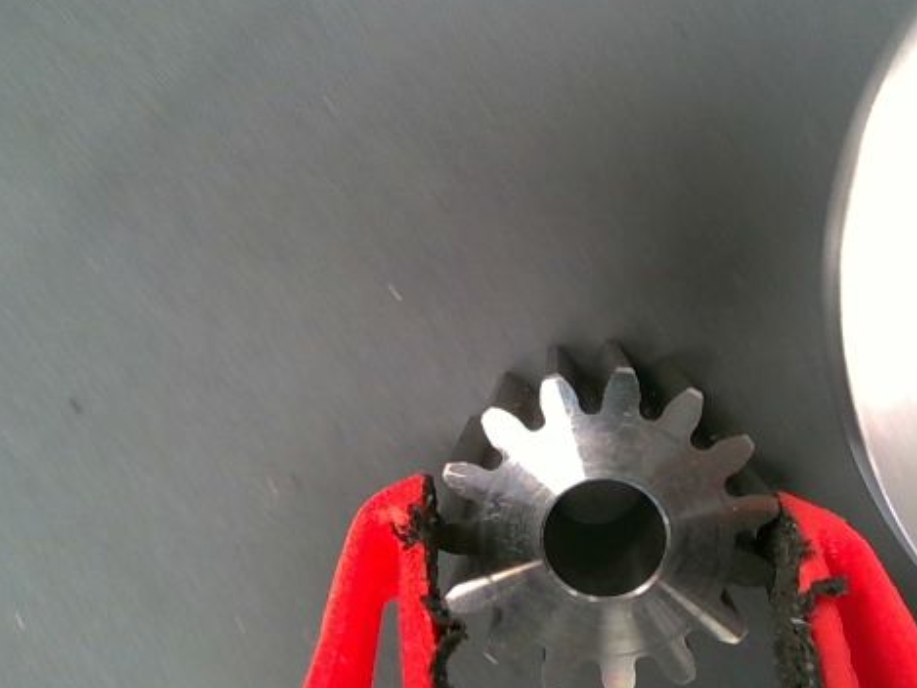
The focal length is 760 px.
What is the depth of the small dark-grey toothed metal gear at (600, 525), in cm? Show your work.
True size ≈ 3.4 cm
Opposite edges: (499, 407), (689, 630)
Size in pixels = √((689 − 499)² + (630 − 407)²) = 293 px
Distance = focal length × true size ÷ size in pixels = 760 × 3.4 ÷ 293 = 8.8 cm
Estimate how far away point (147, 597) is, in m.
0.12
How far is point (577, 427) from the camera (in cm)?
8.8
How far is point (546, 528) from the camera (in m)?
0.09
